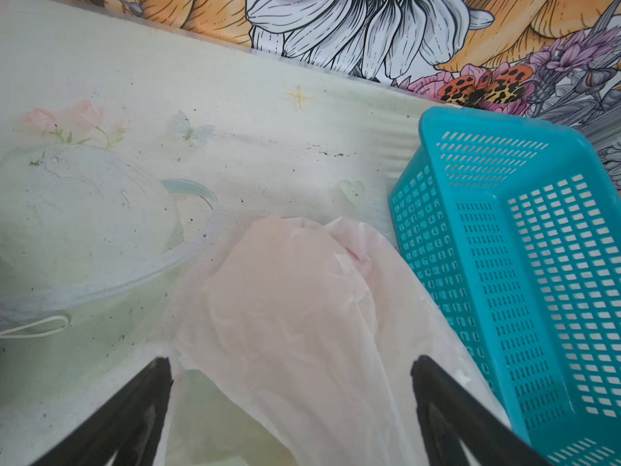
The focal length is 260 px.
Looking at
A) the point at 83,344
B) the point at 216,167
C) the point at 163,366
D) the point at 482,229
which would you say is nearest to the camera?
the point at 163,366

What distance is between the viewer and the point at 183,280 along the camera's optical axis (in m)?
0.231

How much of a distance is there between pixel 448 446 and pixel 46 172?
322mm

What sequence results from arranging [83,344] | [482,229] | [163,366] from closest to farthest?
[163,366]
[83,344]
[482,229]

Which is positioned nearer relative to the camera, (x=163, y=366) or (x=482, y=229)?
(x=163, y=366)

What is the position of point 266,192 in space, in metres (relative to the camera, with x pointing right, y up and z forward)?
(-0.051, 0.043, 0.288)

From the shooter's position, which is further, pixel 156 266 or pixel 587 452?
pixel 587 452

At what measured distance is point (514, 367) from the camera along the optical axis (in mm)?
325

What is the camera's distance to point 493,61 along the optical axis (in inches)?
16.24

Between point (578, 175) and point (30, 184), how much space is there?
0.595 meters

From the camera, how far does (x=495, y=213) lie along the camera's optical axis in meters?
0.405

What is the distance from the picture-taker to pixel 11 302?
0.596 ft

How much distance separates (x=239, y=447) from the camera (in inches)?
8.23

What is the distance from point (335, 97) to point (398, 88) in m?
0.142

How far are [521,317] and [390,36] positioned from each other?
391 millimetres

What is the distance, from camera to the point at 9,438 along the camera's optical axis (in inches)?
6.44

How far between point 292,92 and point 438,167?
0.693 feet

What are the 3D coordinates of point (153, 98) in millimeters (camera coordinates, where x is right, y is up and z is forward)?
(-172, 138, 272)

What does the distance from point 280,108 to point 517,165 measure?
32.6cm

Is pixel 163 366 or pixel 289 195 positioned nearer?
pixel 163 366

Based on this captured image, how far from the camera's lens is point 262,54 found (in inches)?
14.00

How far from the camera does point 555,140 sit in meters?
0.339

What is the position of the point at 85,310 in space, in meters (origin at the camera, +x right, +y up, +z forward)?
(-0.179, -0.057, 0.197)
